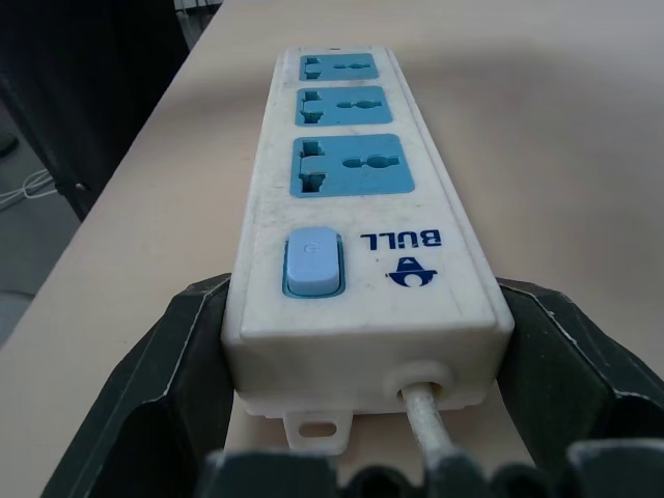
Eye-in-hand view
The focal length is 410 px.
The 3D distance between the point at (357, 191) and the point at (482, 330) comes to 5cm.
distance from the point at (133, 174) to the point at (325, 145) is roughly 13cm
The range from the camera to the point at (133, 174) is 21cm.
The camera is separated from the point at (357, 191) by 10cm.
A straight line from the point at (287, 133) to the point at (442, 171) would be 5cm long.
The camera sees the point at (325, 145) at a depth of 12cm.
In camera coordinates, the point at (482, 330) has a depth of 7cm.
